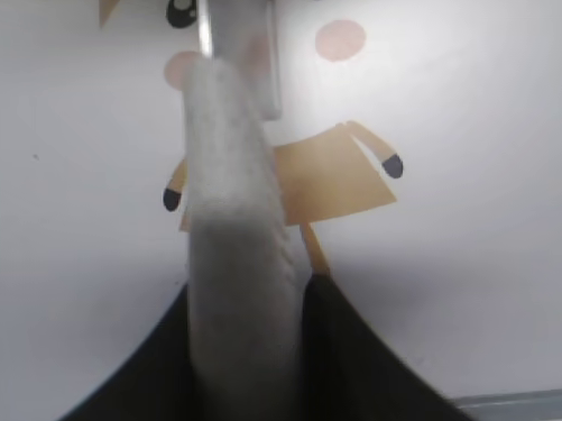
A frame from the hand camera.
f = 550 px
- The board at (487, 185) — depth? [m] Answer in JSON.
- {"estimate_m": 0.142}
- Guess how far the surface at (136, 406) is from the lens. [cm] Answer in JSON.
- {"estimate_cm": 7.4}
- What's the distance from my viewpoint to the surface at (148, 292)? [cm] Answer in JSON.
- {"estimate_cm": 15.9}
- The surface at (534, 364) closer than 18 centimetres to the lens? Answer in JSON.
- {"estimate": true}
